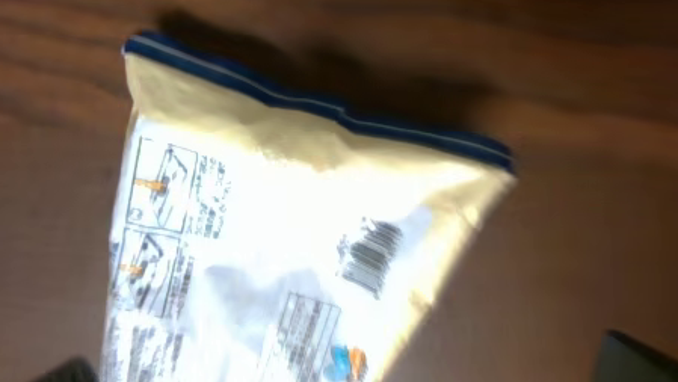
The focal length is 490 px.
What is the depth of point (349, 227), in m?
0.166
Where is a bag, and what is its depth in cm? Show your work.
Position in the image: (260, 286)
Edge pixels: (111, 255), (445, 279)
Span in the image = √((445 − 111)² + (279 − 255)²) = 335 px
Actual span ≈ 11.4 cm
Distance = focal length × actual span ÷ span in the image = 490 × 11.4 ÷ 335 = 16.7 cm
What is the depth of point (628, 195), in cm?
19.2
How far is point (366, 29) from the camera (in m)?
0.181
